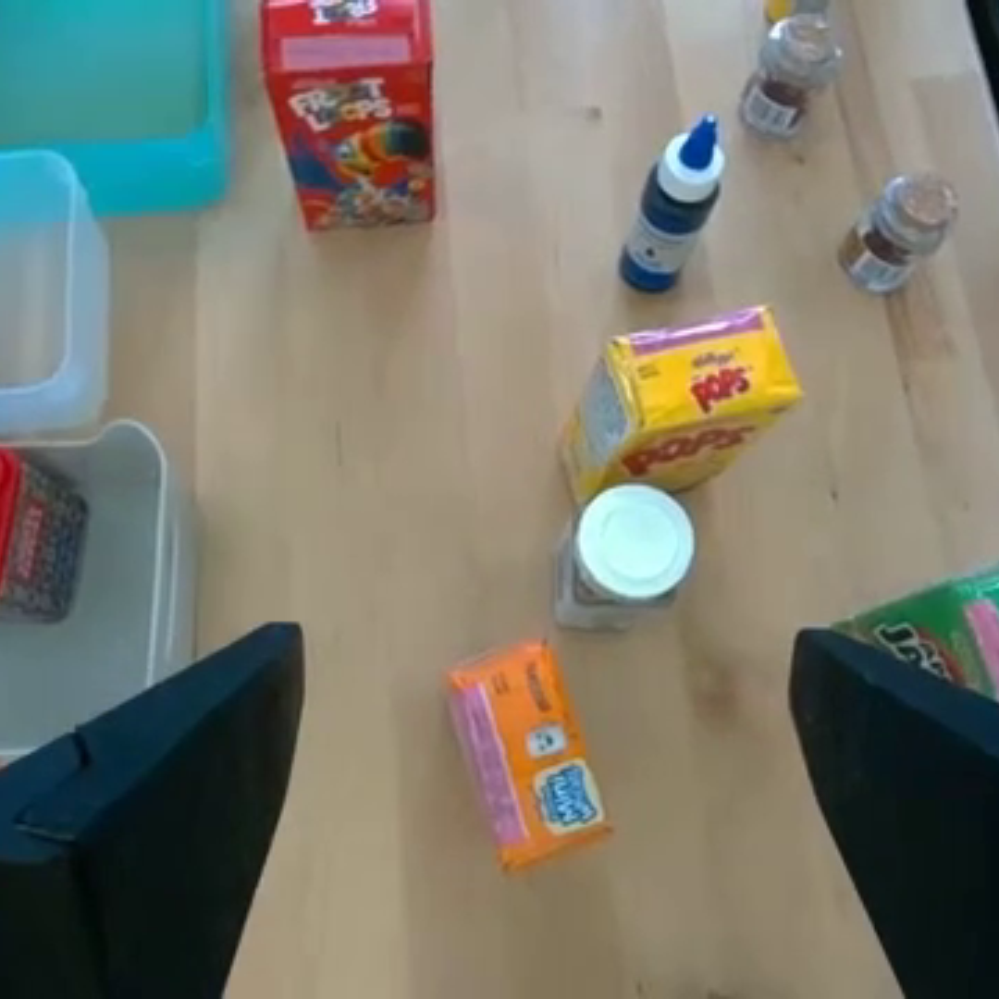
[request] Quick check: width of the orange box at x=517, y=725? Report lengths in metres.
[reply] Somewhere near 0.039 metres.
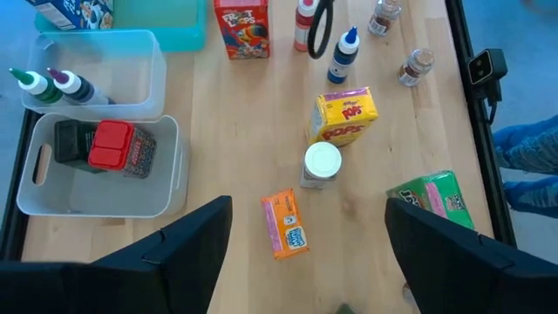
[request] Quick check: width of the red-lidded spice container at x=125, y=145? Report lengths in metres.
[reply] Somewhere near 0.086 metres.
